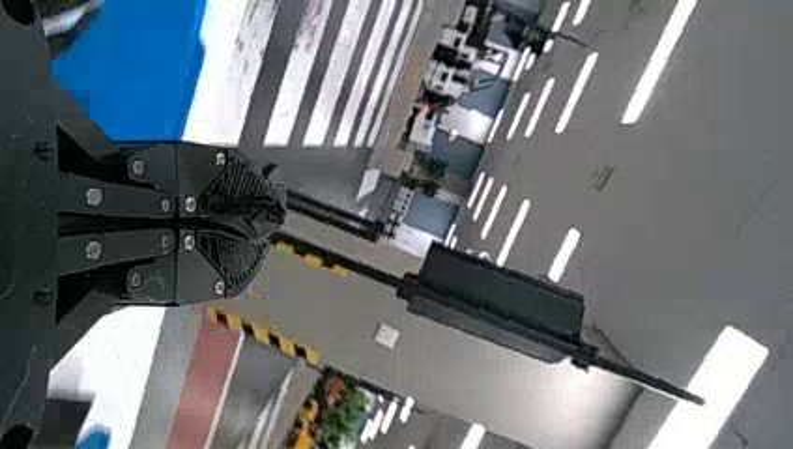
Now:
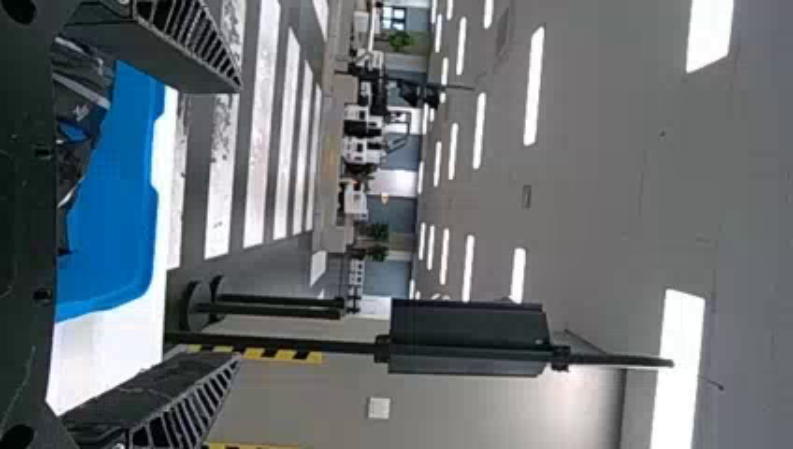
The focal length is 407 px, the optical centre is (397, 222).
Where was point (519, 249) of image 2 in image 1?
[573, 231]
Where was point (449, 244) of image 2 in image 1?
[503, 201]
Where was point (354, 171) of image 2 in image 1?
[431, 99]
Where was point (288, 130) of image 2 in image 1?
[379, 36]
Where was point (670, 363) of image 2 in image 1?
[699, 400]
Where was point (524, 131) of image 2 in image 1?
[627, 108]
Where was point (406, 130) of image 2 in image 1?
[497, 71]
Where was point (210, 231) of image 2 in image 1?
[275, 119]
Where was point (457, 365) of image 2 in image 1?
[476, 327]
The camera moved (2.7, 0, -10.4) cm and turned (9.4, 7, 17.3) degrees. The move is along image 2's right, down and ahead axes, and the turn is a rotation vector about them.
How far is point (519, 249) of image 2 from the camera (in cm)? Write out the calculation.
Match in image 1: (573, 231)
Lens distortion: small
Corrected for the turn = (573, 231) rotated by (-9.4, -7, -17.3) degrees = (523, 252)
Shift in x = 523 - 519 = 4 px, too small to triangulate
Depth by eye: about 440.3 cm
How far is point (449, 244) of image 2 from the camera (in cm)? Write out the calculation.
Match in image 1: (503, 201)
Lens distortion: small
Corrected for the turn = (503, 201) rotated by (-9.4, -7, -17.3) degrees = (451, 244)
Shift in x = 451 - 449 = 2 px, too small to triangulate
Depth by eye: about 814.8 cm
